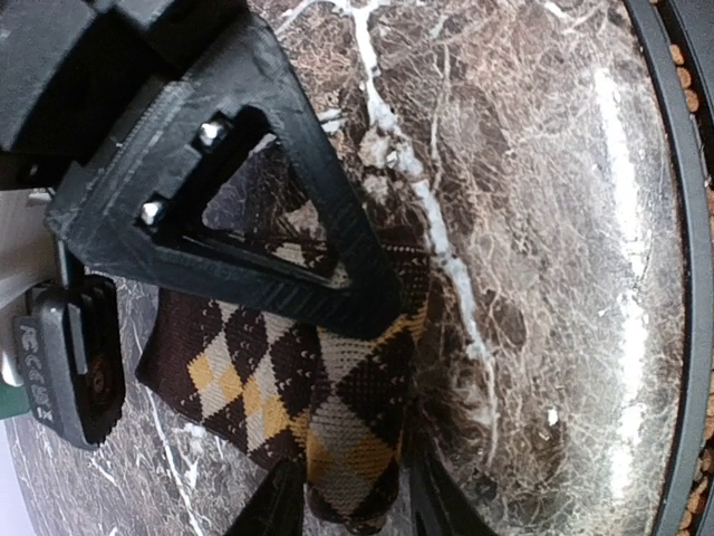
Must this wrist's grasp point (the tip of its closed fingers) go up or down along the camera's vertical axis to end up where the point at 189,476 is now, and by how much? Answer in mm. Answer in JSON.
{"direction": "down", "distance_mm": 54}

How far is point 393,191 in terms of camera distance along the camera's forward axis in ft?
0.405

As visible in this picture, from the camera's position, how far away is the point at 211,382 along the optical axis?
13.7 centimetres

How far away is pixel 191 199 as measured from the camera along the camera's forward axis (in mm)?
85

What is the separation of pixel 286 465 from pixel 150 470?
0.162 meters

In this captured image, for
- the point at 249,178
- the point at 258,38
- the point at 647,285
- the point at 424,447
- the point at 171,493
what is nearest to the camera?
the point at 258,38

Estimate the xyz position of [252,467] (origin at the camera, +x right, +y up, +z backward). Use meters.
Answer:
(-0.041, -0.086, -0.148)

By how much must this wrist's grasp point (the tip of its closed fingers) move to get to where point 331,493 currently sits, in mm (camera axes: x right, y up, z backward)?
(-7, -8, -2)

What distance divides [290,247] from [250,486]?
0.374ft

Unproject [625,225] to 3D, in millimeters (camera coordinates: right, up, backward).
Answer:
(81, 13, -90)

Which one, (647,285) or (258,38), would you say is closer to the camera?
(258,38)

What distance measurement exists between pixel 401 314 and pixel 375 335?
1.0cm

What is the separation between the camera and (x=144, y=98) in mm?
64

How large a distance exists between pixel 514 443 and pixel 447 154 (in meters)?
0.094

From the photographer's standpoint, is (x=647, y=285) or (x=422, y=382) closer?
(x=647, y=285)

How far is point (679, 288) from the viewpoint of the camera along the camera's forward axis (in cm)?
8.2

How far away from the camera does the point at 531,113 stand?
0.338ft

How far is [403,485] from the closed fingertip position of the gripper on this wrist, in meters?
0.037

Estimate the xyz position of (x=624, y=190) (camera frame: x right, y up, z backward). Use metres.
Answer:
(0.081, 0.023, -0.090)

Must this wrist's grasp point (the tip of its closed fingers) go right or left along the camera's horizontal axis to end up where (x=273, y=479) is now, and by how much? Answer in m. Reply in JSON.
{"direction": "left", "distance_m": 0.019}

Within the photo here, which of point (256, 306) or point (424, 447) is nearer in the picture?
point (256, 306)

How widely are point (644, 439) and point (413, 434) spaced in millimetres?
77

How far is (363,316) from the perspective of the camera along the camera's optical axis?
3.78 inches

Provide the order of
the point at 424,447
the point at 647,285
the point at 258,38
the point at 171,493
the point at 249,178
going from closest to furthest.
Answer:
the point at 258,38
the point at 647,285
the point at 424,447
the point at 249,178
the point at 171,493

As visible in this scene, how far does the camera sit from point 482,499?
0.348 ft

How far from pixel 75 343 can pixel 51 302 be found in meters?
0.013

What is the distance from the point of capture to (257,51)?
0.065m
